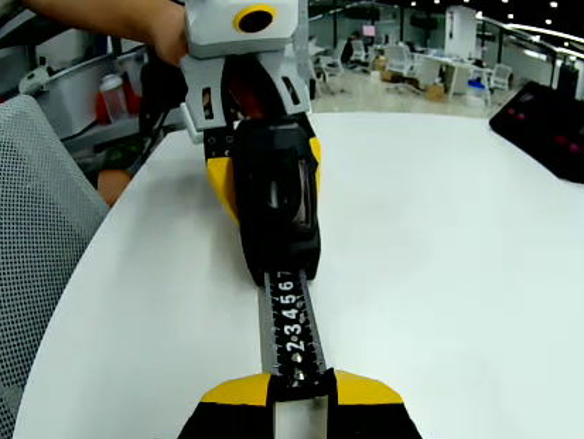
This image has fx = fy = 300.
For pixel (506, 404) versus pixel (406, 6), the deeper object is pixel (406, 6).
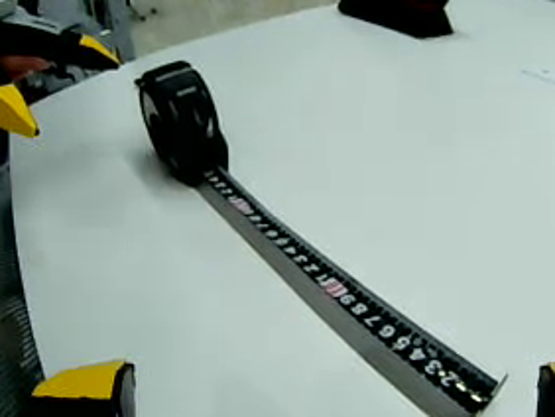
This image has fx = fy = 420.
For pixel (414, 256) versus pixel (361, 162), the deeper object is pixel (361, 162).
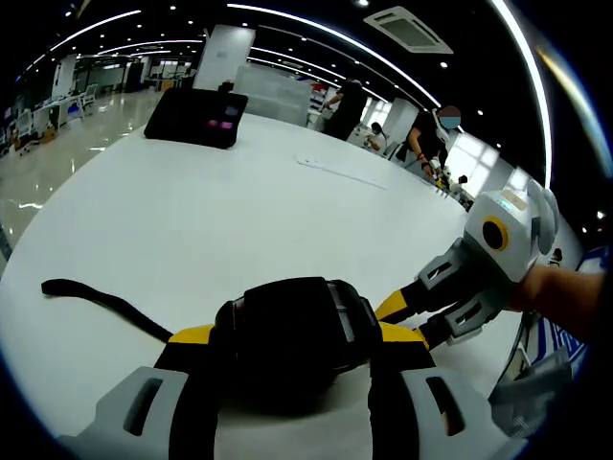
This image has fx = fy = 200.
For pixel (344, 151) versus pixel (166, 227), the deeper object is pixel (344, 151).
